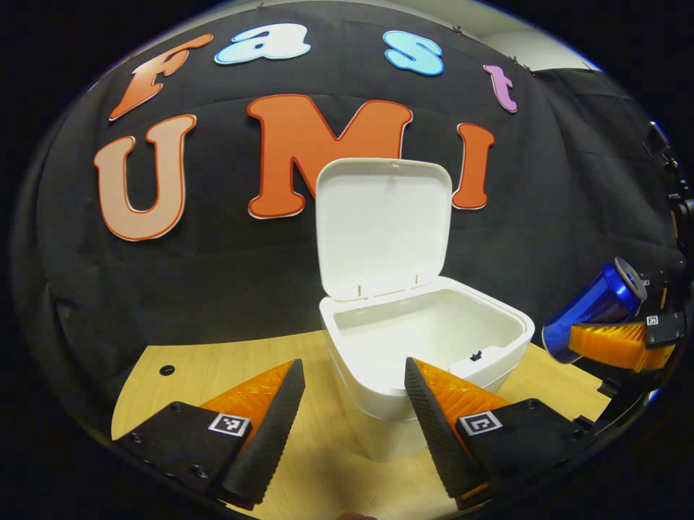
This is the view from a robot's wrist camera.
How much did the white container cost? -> I can't tell what it cost just from looking at it.
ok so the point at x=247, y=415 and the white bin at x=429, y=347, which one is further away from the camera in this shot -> The white bin at x=429, y=347
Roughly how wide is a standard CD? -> A standard CD is about 12 centimetres across.
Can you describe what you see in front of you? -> A white container with its hinged lid open stands on a pale wooden table, in front of a black cloth backdrop decorated with large colourful letters. My black and orange gripper fingers are at the bottom of the view. On the right, another black and orange gripper is next to a shiny blue can.
